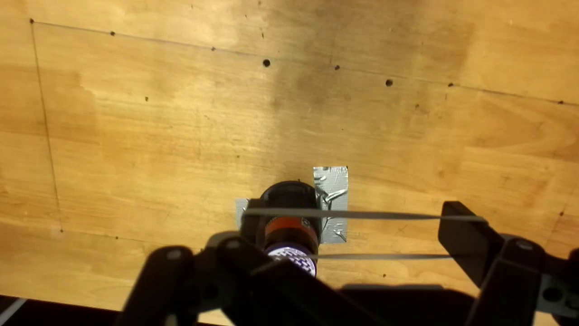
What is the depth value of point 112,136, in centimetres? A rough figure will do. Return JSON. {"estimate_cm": 47}
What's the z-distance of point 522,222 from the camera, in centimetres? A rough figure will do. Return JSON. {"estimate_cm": 49}
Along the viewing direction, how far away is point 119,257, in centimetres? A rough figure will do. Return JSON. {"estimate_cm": 54}
